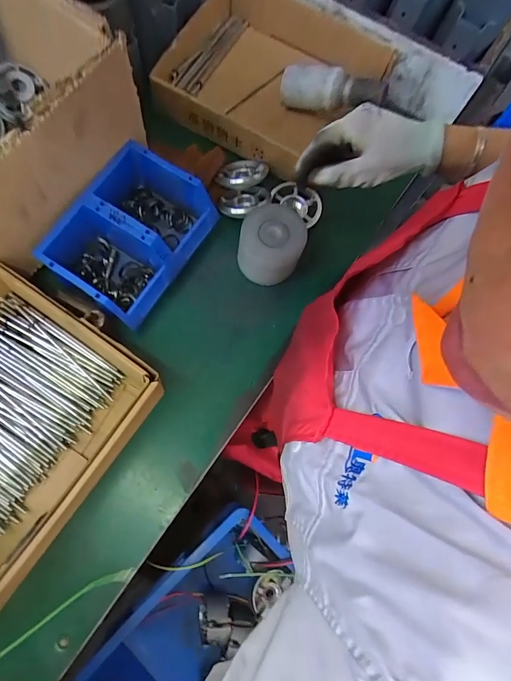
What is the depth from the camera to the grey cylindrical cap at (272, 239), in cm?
52.0
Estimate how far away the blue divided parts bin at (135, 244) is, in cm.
52.2
